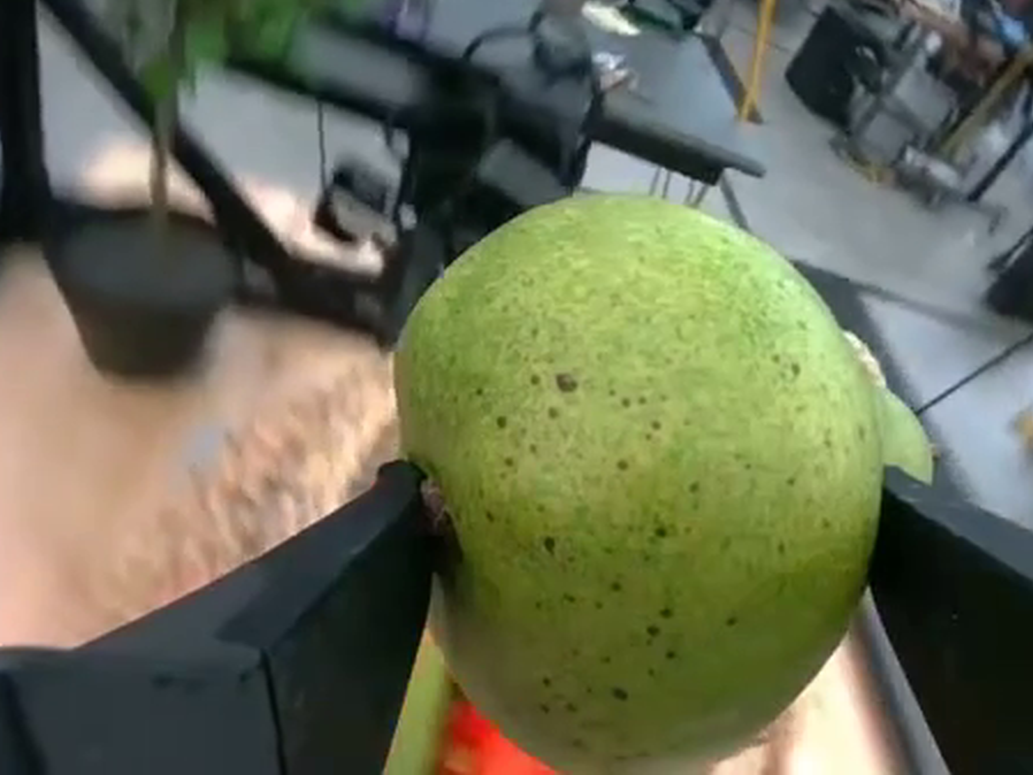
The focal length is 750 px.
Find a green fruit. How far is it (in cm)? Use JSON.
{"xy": [640, 405], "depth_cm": 8.6}
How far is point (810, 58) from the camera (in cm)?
472.1
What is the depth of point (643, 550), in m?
0.09
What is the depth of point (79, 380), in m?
0.52
